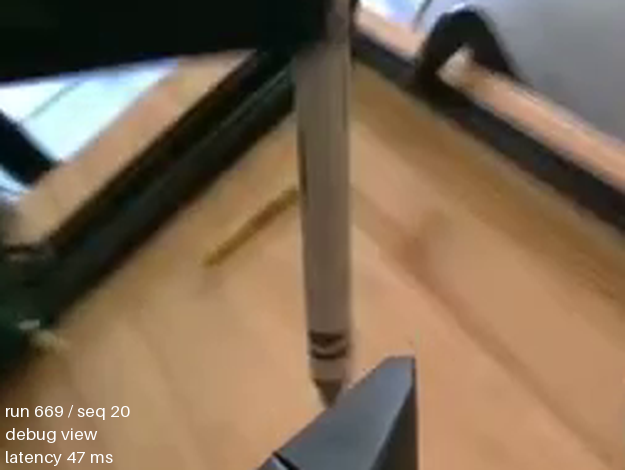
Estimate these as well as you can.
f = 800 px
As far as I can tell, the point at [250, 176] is 62.8 cm from the camera.
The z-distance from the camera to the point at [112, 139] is 74.7 cm.
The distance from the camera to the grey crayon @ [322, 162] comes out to 13.2 cm.
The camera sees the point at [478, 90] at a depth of 52.8 cm.
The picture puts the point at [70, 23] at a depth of 12.9 cm.
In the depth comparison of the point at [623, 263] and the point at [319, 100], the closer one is the point at [319, 100].
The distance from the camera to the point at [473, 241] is 47.2 cm.
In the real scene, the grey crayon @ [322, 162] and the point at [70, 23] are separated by 4.2 cm, point to point.
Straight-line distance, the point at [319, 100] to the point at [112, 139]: 64.5 cm.
